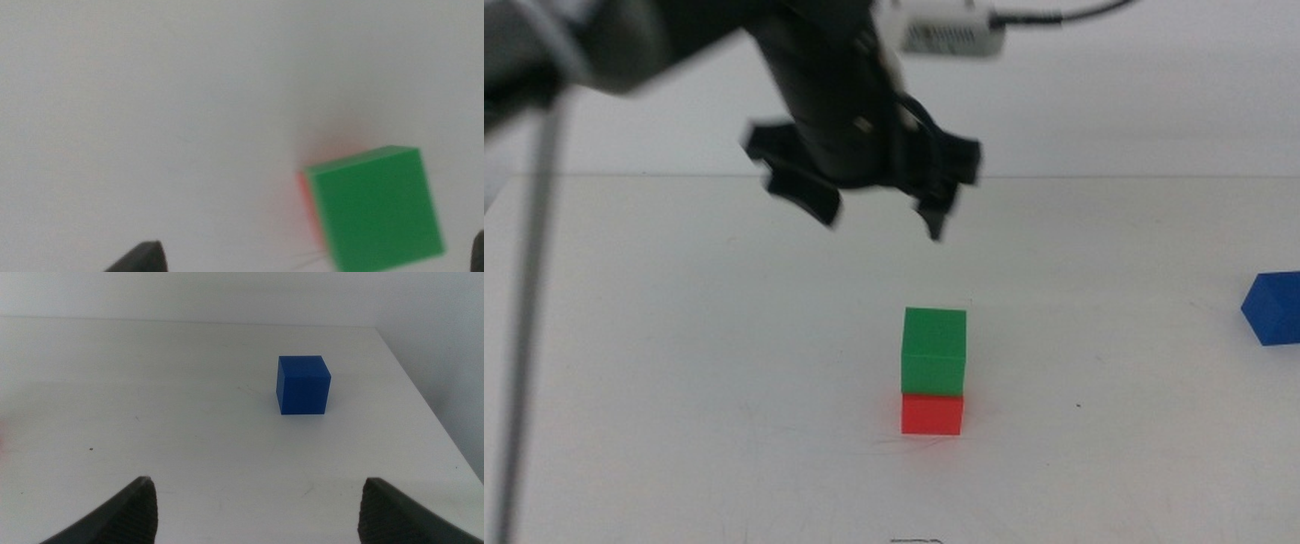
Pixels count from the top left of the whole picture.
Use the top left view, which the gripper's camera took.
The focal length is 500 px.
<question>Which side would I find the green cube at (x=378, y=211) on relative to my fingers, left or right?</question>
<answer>right</answer>
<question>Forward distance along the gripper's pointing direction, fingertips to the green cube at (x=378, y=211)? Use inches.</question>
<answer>3.3 inches</answer>
